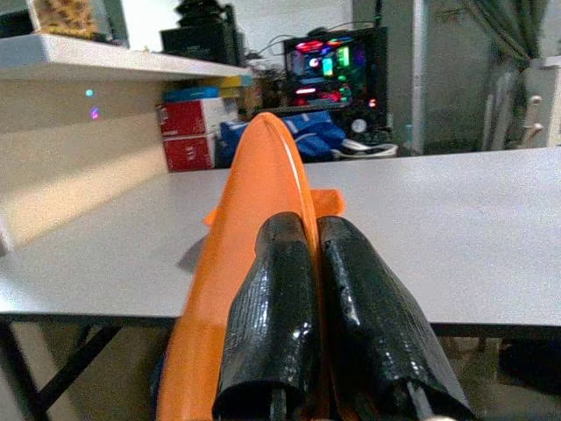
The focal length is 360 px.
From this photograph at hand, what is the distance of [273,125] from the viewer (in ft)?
0.466

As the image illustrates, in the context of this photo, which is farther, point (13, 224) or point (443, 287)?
point (13, 224)

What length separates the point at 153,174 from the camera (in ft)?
3.399

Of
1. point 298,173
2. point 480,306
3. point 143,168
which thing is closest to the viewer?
point 298,173

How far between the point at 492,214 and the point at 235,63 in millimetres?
1029

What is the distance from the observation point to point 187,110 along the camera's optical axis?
1050 mm

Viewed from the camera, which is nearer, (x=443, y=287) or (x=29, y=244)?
(x=443, y=287)

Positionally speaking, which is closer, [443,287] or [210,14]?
[443,287]

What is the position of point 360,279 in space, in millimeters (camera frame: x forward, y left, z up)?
(65, -15, -13)

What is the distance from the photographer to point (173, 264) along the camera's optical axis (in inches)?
18.78

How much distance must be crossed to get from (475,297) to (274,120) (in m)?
0.307

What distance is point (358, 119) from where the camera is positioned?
124.4 cm

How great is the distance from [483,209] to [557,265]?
0.173 m

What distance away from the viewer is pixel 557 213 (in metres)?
0.505

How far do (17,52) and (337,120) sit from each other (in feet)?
3.175

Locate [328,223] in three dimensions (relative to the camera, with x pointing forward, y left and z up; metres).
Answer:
(0.087, -0.012, -0.004)

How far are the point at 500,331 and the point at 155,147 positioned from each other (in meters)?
0.977

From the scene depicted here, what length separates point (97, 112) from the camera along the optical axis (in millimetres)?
842

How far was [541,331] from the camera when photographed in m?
0.301

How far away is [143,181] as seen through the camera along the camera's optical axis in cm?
98.5

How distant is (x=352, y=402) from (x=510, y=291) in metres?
0.365

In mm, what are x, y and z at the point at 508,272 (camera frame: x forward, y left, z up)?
(382, -247, -71)

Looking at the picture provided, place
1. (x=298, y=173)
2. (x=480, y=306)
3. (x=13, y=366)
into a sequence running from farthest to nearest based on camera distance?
1. (x=13, y=366)
2. (x=480, y=306)
3. (x=298, y=173)
